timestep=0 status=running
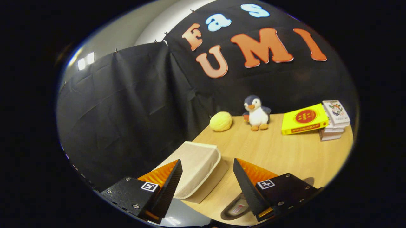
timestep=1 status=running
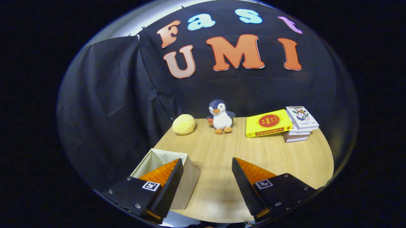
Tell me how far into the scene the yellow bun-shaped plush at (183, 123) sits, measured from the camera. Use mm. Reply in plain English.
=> Around 677 millimeters.
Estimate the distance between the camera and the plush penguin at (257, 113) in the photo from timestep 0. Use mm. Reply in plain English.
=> Close to 579 millimeters.
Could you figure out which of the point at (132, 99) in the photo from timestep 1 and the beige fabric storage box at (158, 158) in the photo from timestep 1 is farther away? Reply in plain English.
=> My answer is the point at (132, 99) in the photo from timestep 1.
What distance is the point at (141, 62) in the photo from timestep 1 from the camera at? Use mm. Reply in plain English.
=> Roughly 784 millimeters.
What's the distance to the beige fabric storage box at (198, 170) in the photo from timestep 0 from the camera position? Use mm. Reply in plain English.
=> About 279 millimeters.
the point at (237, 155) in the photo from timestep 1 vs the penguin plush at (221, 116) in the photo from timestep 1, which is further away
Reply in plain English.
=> That would be the penguin plush at (221, 116) in the photo from timestep 1.
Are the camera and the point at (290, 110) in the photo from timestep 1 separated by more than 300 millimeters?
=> Yes.
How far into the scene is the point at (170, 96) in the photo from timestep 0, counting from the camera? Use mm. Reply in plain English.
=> It's roughly 1033 millimeters from the lens.
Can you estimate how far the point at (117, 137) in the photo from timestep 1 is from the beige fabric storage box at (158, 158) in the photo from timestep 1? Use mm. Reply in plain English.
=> Roughly 600 millimeters.
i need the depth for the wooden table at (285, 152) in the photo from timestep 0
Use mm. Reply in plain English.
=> 344 millimeters, roughly.
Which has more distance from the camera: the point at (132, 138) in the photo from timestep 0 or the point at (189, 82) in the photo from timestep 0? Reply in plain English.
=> The point at (189, 82) in the photo from timestep 0 sits farther back.
